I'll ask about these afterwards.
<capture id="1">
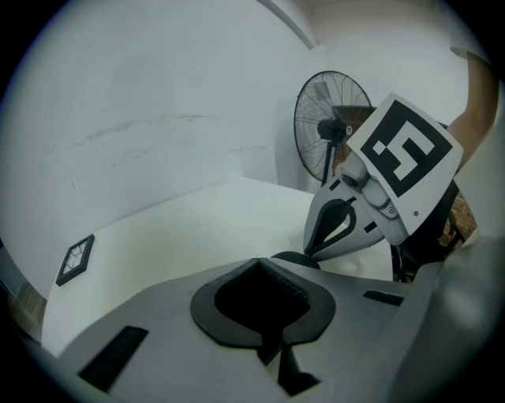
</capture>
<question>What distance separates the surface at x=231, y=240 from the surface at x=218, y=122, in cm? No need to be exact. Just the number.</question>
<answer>47</answer>
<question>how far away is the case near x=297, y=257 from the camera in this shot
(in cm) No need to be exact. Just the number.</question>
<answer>14</answer>
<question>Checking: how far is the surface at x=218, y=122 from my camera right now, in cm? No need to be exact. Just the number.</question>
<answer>43</answer>
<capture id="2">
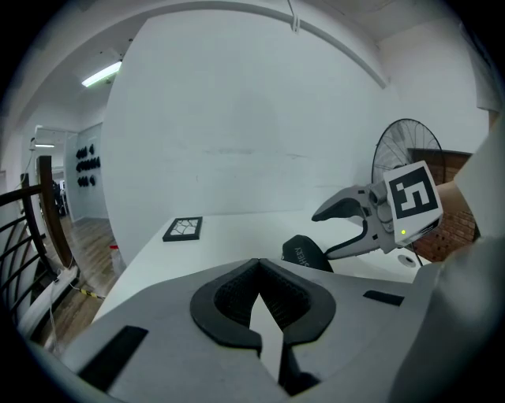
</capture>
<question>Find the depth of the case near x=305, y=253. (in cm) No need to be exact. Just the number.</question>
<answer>17</answer>
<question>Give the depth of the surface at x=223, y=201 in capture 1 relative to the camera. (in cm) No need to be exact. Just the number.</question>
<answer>36</answer>
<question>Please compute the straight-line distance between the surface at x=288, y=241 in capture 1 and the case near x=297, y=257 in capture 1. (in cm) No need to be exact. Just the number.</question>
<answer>7</answer>
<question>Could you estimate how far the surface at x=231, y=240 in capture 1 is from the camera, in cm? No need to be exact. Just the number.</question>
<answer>22</answer>
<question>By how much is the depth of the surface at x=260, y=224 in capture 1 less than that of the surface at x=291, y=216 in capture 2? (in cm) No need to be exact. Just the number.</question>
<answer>28</answer>
